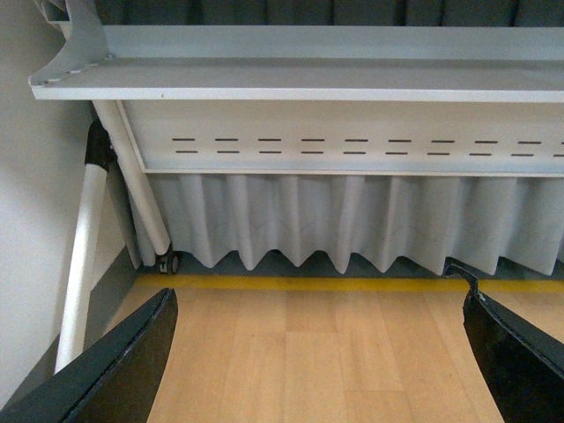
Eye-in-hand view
Estimate the distance from the camera to the white table leg seen at (84, 256). -> 602 millimetres.
Say whether the caster seen at (166, 262) is located less than 1500 millimetres from the camera that shot this. True or false? -> True.
Say whether the spot at (189, 325) is located less than 500 millimetres from the camera that shot this. True or false? -> False.
Depth ordering question: the spot at (227, 270) in front of the spot at (385, 340) relative to the camera? True or false? -> False.
